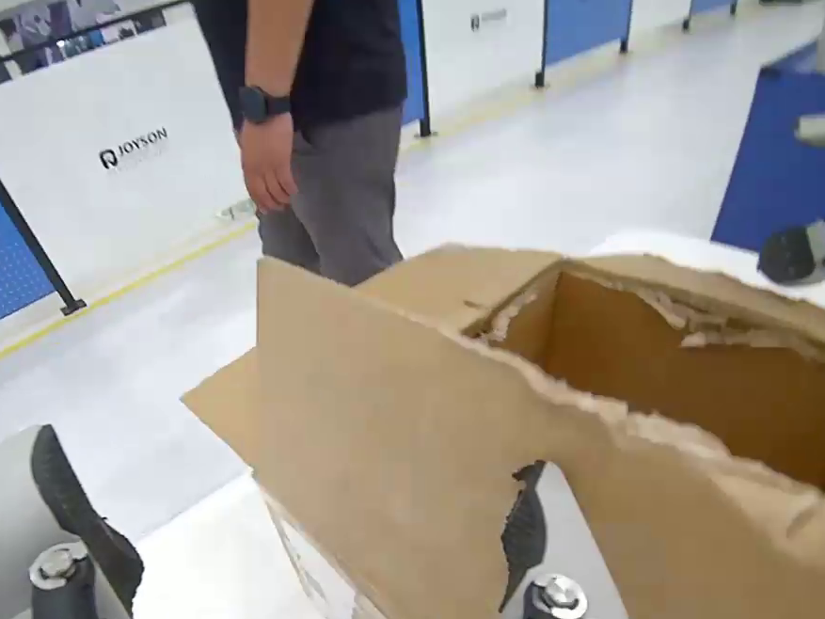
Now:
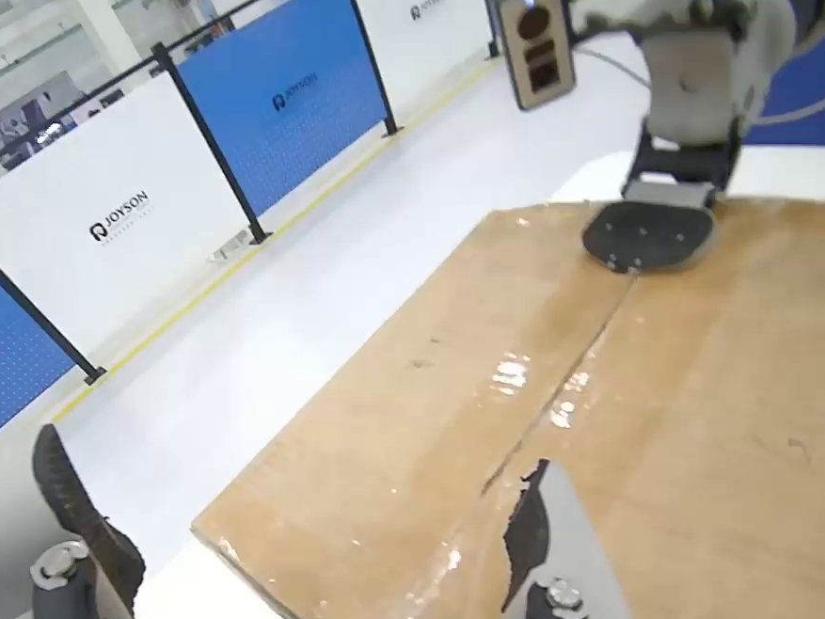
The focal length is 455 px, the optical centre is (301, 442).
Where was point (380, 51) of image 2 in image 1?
[432, 51]
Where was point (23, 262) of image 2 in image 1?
[22, 172]
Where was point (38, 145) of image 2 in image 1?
[58, 54]
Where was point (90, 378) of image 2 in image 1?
[68, 309]
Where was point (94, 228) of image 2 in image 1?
[105, 154]
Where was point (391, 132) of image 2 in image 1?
[424, 134]
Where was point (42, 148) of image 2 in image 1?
[63, 59]
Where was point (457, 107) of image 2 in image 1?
[492, 128]
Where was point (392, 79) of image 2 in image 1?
[436, 82]
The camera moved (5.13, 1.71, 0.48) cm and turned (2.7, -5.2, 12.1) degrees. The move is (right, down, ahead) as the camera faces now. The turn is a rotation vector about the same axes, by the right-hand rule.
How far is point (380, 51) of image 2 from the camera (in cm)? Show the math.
Match in image 1: (432, 51)
Lens distortion: too large to triangulate
Depth ≈ 323.7 cm
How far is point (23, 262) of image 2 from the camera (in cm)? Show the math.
Match in image 1: (22, 172)
Lens distortion: too large to triangulate
Depth ≈ 236.7 cm
